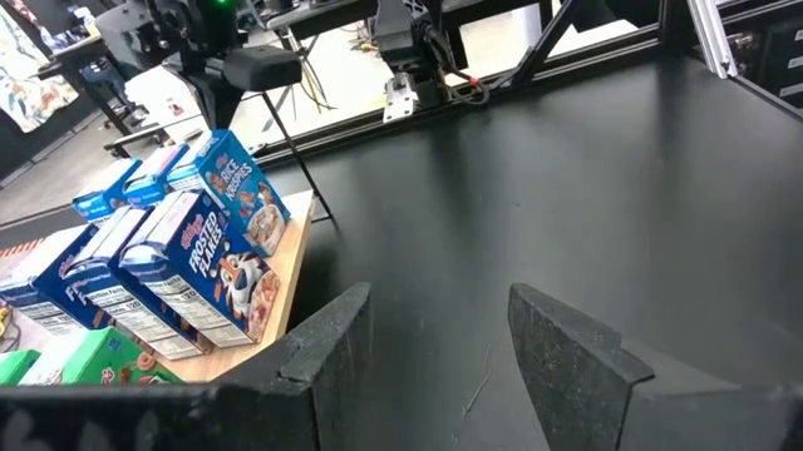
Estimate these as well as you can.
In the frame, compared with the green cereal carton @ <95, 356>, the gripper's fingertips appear higher.
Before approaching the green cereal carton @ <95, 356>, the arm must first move 7 inches to the left and 3 inches down.
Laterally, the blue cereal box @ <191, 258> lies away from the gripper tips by 6 inches to the left.
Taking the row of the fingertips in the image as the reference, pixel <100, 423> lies below it.
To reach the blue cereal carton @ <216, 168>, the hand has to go left.
